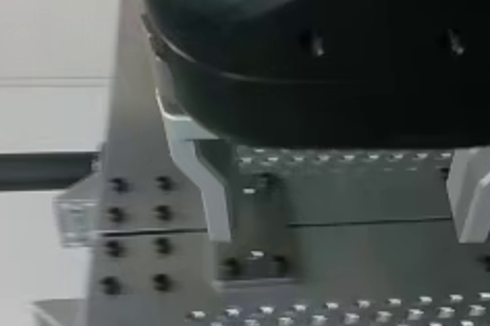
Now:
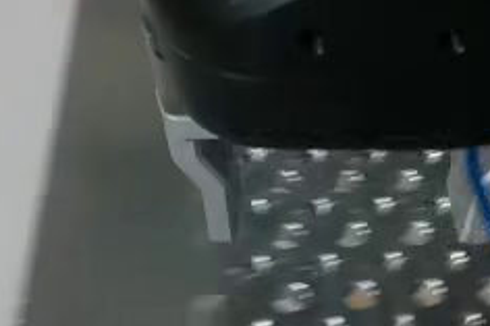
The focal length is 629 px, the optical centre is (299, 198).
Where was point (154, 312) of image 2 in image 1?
out of view
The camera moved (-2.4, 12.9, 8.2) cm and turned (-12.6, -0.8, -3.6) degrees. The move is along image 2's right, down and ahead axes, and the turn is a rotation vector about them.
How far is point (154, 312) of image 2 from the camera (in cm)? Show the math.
In image 1: out of view, so can't triangulate
Depth ~ 17.1 cm
